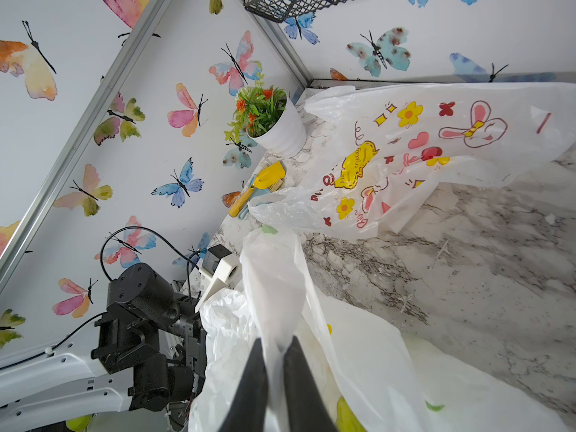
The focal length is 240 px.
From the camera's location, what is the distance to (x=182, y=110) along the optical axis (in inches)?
23.84

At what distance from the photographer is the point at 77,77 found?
46.7 centimetres

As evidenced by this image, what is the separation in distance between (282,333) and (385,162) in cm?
35.2

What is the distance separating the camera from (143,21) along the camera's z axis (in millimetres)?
467

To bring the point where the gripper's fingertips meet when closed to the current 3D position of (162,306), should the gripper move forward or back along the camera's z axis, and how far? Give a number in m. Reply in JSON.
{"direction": "forward", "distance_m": 0.214}

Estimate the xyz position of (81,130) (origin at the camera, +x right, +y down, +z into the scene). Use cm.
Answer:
(-42.3, -16.2, 45.9)

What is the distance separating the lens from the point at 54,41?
0.43 m

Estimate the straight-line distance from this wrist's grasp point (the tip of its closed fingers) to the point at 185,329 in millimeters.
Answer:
300

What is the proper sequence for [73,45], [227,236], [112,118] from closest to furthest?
[73,45], [112,118], [227,236]

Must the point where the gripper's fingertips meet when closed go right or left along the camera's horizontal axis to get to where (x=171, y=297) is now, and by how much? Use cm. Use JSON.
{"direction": "left", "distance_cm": 15.4}

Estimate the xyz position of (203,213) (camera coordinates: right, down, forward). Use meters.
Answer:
(-0.270, -0.008, 0.749)

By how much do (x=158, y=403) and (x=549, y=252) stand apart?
2.122 feet

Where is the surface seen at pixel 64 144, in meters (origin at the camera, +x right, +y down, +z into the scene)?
(-0.492, -0.146, 0.491)

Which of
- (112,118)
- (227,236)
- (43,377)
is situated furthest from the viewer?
(227,236)

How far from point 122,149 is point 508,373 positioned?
0.77m

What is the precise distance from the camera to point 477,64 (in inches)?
16.49

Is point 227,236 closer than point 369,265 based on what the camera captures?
No

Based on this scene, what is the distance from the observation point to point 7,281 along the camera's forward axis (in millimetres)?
482

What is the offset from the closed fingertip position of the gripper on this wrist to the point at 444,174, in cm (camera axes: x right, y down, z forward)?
(20.5, -10.0, 23.0)

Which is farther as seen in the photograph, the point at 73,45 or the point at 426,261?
the point at 73,45

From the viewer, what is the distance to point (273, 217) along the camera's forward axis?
0.49 metres

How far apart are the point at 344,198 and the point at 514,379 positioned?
28.3cm

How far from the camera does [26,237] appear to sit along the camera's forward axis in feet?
1.55

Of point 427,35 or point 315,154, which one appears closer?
point 427,35

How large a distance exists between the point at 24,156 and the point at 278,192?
21.36 inches

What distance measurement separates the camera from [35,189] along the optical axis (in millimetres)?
487

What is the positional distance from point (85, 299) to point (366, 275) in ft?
2.45
